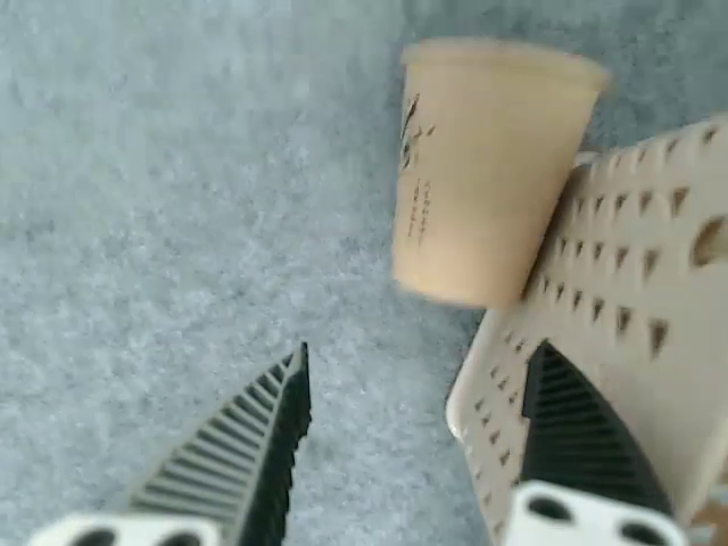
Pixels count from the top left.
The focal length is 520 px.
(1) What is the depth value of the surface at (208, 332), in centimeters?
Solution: 22.7 cm from the camera.
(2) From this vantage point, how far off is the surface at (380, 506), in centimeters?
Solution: Somewhere near 23.9 cm.
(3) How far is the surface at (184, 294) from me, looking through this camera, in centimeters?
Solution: I'd say 22.5 cm.
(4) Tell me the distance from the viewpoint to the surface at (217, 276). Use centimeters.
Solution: 22.3 cm, roughly.
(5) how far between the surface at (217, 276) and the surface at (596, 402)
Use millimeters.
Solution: Around 164 mm, point to point.
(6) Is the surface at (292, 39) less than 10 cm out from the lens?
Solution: Nope.
